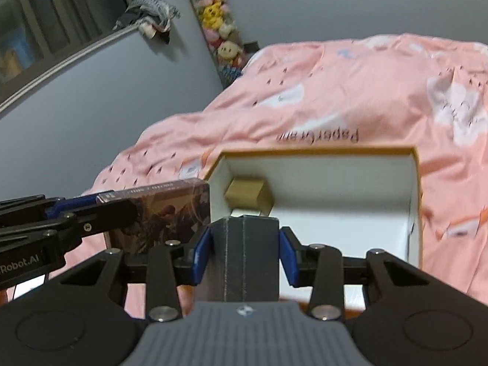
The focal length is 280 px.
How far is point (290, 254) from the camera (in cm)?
10.9
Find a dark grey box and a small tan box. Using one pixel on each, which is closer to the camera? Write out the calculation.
Dark grey box: at (247, 266), depth ≈ 12.2 cm
Small tan box: at (249, 197), depth ≈ 42.7 cm
Depths: 12.2 < 42.7
Closer: dark grey box
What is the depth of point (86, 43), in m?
1.29
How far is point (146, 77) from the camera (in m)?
1.63
